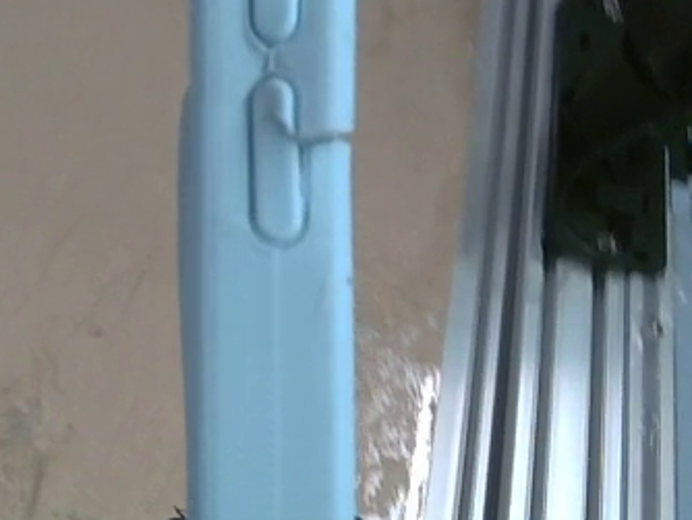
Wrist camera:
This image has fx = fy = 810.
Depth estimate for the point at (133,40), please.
Roughly 0.452 meters.
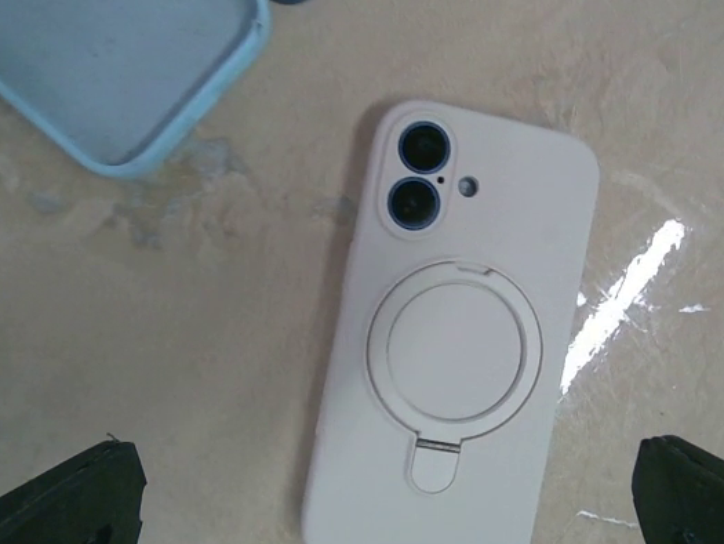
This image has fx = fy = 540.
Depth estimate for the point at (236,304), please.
Roughly 0.174 meters.
